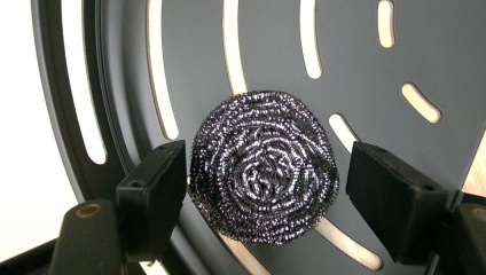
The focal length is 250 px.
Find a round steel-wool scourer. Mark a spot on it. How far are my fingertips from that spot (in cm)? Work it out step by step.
Where the fingertips would meet: at (262, 151), depth ≈ 11.2 cm
Round steel-wool scourer: at (264, 174), depth ≈ 9.3 cm
Forward = object depth - fingertip depth = 9.3 - 11.2 = -1.9 cm
Right of the fingertips ≈ -0.1 cm
Down from the fingertips ≈ 0.7 cm
Straight-line distance = √(forward² + right² + down²) = √((-1.9)² + (-0.1)² + 0.7²) = 2.0 cm
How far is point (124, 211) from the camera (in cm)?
6.2
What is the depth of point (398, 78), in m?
0.130
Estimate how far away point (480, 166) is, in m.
0.129
